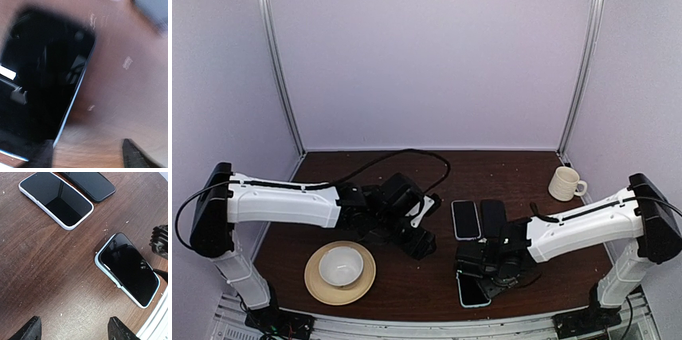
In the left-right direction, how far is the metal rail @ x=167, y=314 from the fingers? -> Right 23.0 cm.
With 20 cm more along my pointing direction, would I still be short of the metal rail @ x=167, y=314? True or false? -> False.
